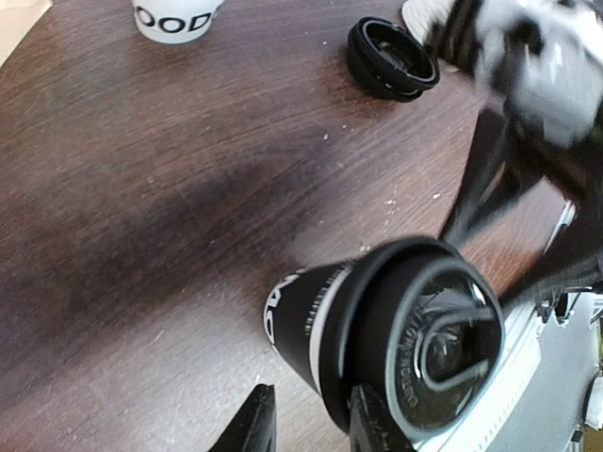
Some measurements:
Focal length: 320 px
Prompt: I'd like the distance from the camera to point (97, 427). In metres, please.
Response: approximately 0.141 m

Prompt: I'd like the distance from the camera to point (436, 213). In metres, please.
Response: approximately 0.282 m

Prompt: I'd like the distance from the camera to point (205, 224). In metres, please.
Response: approximately 0.190 m

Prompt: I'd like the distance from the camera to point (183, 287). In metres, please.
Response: approximately 0.179 m

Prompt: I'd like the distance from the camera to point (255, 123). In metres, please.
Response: approximately 0.212 m

